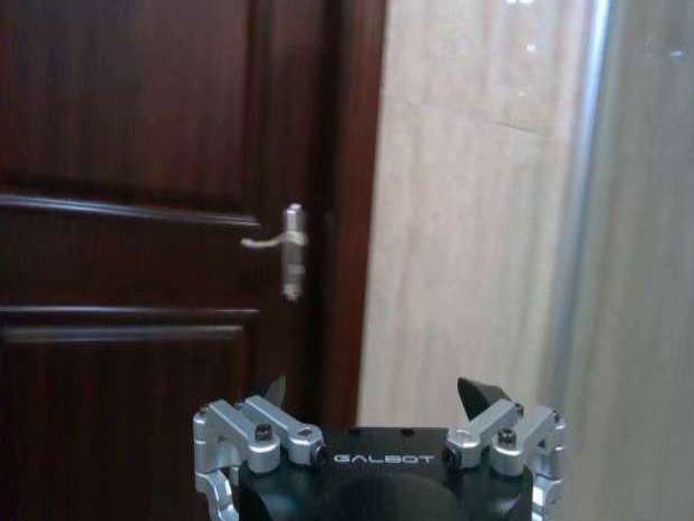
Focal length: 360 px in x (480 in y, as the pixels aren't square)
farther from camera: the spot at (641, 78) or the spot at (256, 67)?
the spot at (641, 78)
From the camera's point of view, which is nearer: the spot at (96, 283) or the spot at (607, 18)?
the spot at (96, 283)
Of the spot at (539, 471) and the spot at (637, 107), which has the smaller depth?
the spot at (539, 471)
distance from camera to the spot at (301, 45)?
69.8cm
